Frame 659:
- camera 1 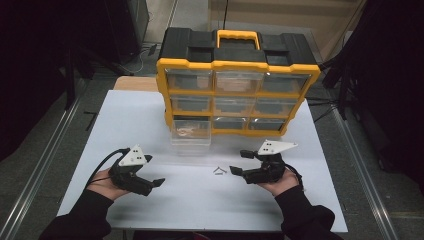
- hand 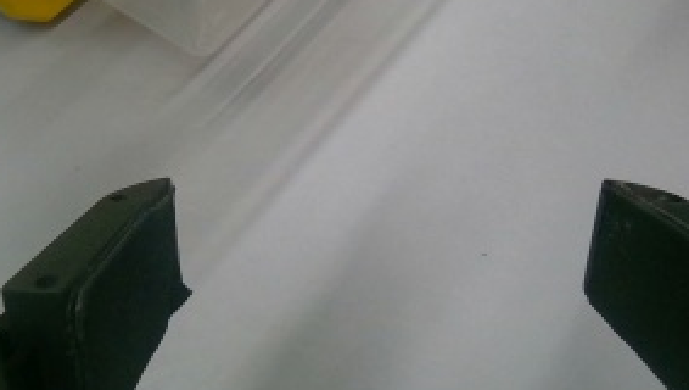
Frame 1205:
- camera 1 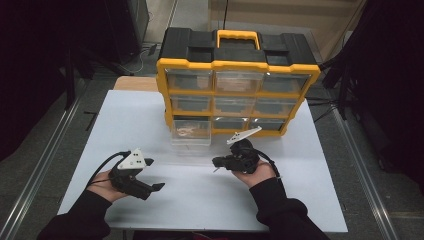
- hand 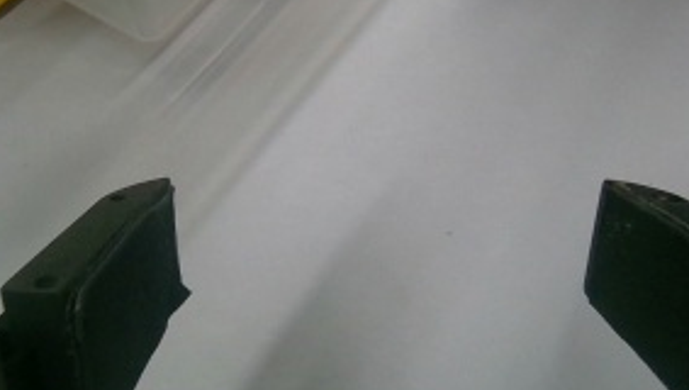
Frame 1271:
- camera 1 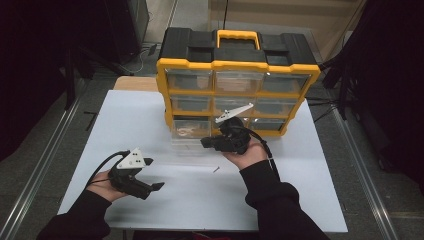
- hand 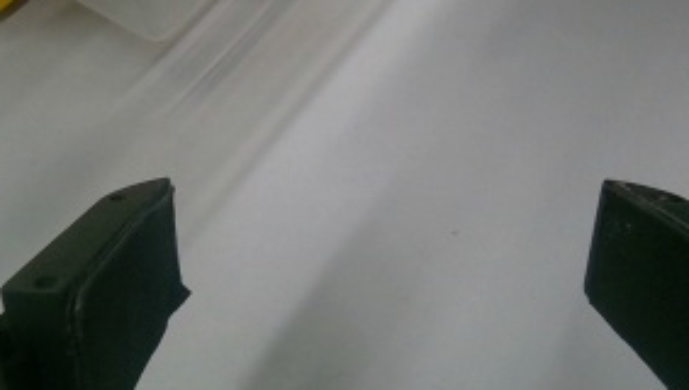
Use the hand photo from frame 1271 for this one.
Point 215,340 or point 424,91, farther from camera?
point 424,91
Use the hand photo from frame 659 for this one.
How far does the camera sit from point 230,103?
19.5 centimeters
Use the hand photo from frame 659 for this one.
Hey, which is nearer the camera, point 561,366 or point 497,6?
point 561,366
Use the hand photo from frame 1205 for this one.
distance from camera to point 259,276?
16.1 centimeters
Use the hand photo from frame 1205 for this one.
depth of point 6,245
16.1 centimeters
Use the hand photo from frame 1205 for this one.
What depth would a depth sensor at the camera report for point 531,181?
18.1 centimeters
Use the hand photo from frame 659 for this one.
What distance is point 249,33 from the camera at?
21.0 centimeters
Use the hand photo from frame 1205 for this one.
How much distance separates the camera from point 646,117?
19.5 centimeters
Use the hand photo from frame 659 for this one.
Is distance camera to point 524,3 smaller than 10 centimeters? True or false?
false
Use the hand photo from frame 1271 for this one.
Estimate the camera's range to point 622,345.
15.8 centimeters
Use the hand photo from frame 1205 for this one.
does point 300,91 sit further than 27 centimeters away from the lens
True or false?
false
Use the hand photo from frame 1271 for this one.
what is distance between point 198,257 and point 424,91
10.0 centimeters
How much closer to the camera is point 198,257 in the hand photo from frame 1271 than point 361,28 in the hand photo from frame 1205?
4.5 centimeters
